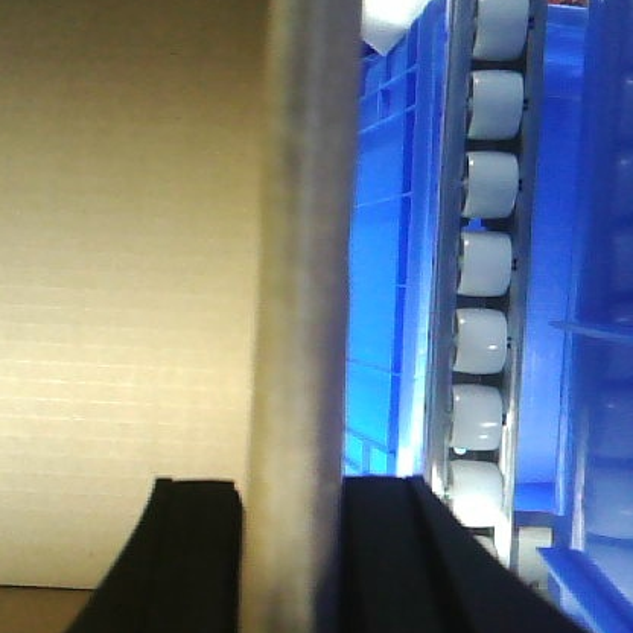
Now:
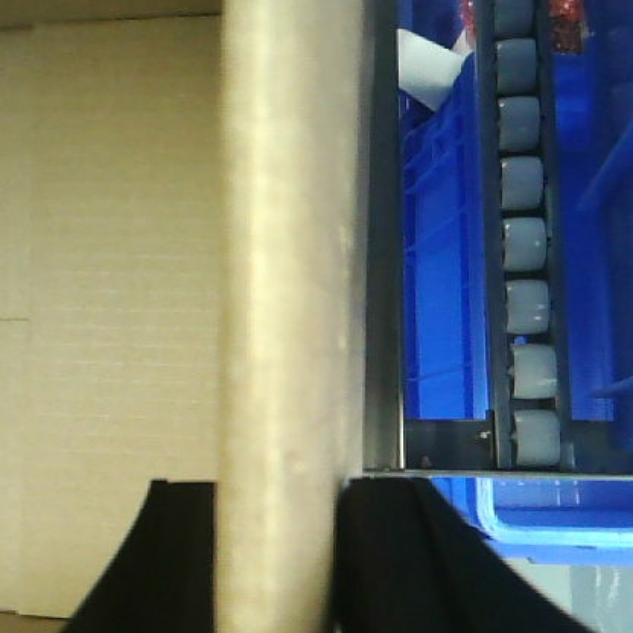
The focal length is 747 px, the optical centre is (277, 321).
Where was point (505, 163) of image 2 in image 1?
[480, 238]
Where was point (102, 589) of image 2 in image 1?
on the gripper
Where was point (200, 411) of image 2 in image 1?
out of view
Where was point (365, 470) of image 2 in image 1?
out of view
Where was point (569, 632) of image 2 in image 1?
on the gripper
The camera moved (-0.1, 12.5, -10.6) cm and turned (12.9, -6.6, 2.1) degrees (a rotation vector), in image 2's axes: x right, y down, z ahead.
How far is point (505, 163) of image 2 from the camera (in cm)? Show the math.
In image 1: (480, 238)
Lens distortion: small
With the camera's turn undone = (480, 238) rotated by (-12.9, 6.6, -2.1) degrees = (576, 398)
Shift in y = 398 − 163 = 235 px
Pixels from centre = 398 − 321 = 77 px
Depth = (focal length × move down − pixels from centre × move ahead) / shift = (747 × 12.5 − 77 × (-10.6)) / 235 = (9337.5 − (-816.2)) / 235 = 10153.7 / 235 = 43.2 cm
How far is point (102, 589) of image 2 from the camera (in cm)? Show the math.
In image 1: it moves with the camera, so can't triangulate
Estimated depth ≈ 8.7 cm
